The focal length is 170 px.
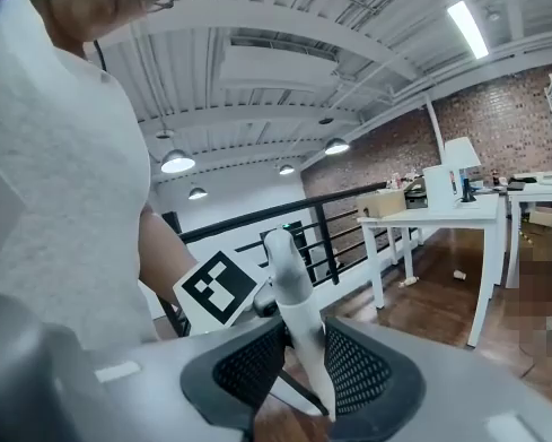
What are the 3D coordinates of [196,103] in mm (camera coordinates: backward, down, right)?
(-2630, -2031, -1429)

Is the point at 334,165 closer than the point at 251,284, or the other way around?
the point at 251,284

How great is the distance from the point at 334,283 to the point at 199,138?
13.892ft

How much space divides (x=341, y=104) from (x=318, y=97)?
30.66 inches

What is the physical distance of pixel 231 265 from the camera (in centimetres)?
17.9

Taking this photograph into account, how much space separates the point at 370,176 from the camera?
4248 mm

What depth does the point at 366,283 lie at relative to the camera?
63.55 inches

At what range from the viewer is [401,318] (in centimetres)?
94.2

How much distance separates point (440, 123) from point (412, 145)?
78.4cm

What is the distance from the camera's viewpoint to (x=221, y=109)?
288.9cm

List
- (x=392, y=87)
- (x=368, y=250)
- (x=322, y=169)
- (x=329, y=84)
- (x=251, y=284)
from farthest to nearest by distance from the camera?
(x=322, y=169), (x=392, y=87), (x=329, y=84), (x=368, y=250), (x=251, y=284)

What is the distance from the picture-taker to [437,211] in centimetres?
64.8

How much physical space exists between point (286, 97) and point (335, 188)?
360.1cm

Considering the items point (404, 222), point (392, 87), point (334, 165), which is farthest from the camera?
point (334, 165)

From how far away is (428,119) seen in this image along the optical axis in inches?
93.24

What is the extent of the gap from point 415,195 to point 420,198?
3.6cm

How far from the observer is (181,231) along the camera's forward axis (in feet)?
7.34

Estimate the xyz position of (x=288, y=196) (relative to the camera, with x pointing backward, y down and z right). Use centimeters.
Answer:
(-744.6, -108.9, 52.4)

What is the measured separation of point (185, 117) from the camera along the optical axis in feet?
8.85

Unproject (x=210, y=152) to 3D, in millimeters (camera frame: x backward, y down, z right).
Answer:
(-4756, -1967, -1907)

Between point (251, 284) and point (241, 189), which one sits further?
point (241, 189)

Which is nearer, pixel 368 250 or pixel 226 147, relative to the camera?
pixel 368 250

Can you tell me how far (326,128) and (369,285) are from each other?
484.7cm
